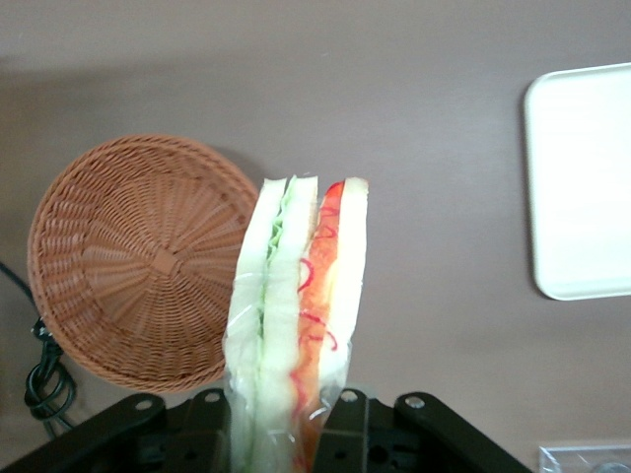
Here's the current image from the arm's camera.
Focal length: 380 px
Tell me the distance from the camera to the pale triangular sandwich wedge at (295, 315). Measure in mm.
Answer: 131
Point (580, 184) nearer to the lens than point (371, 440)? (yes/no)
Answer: no
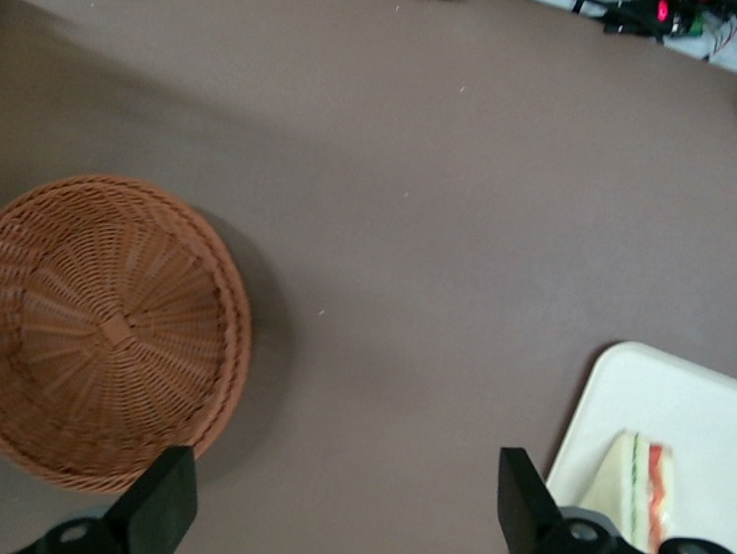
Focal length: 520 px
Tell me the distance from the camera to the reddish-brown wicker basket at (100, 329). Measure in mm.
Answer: 519
